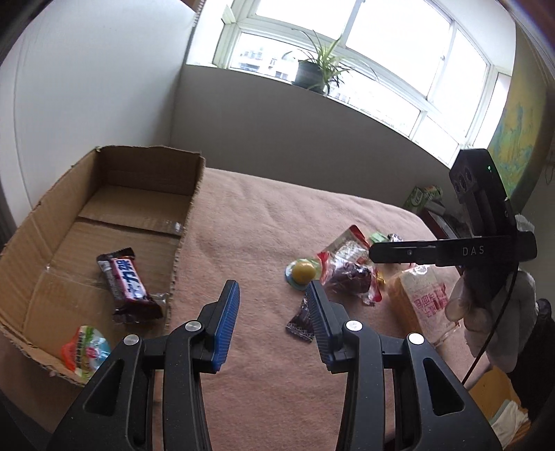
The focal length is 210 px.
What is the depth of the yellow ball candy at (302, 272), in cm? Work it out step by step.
Physical span ≈ 2.6 cm
Endpoints: (294, 281), (311, 264)
Span in pixels = sqrt((311 - 294)^2 + (281 - 264)^2) = 24 px
Depth = focal length * physical span / span in pixels = 210 * 2.6 / 24 = 22.8 cm
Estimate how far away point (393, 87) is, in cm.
113.9
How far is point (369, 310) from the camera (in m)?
0.220
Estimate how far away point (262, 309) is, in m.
0.189
